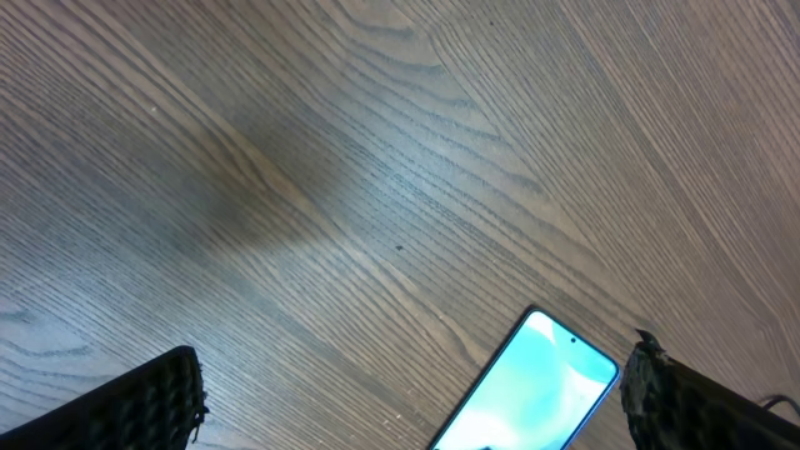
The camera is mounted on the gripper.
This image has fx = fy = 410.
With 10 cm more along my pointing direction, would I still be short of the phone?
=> Yes.
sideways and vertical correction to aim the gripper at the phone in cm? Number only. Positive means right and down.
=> +12.2, +20.9
